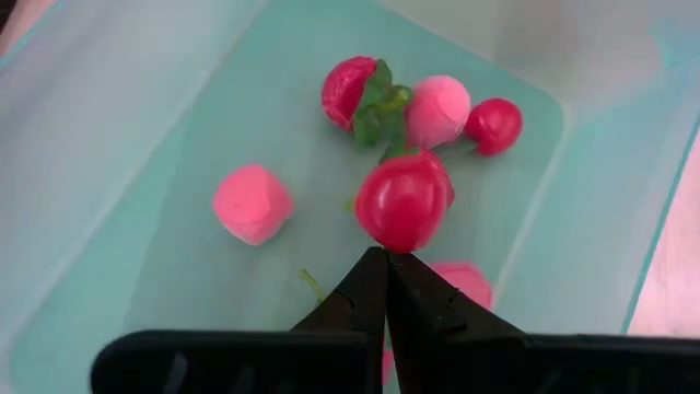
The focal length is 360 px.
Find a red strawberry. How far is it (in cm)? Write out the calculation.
Position in the image: (343, 85)
Edge pixels: (332, 120), (357, 55)
Size in the image = √((357 - 332)² + (120 - 55)²) = 70 px
Actual size ≈ 2.9 cm
Depth = focal length · actual size / size in the image = 360 · 2.9 / 70 = 14.9 cm
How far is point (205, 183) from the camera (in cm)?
16.3
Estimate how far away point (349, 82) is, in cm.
14.7
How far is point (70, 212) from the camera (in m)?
0.15
